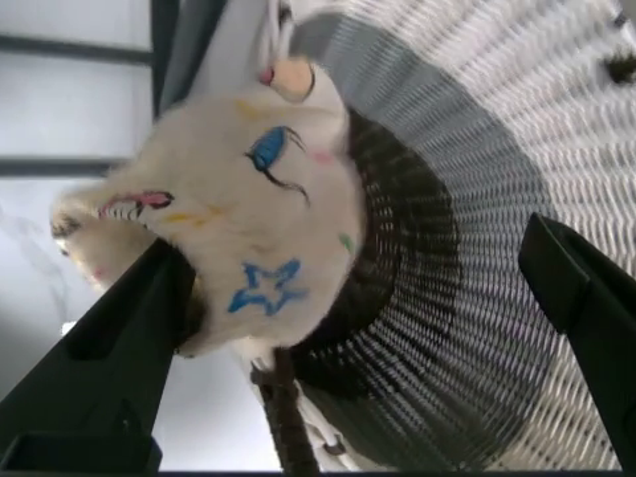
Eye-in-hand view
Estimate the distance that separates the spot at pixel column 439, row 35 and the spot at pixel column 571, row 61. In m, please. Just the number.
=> 0.098
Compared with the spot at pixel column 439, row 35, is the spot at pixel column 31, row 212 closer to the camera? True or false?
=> false
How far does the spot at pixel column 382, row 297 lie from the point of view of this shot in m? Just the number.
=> 0.647
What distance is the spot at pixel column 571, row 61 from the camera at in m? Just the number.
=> 0.279
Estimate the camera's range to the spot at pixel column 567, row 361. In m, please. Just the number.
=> 0.409
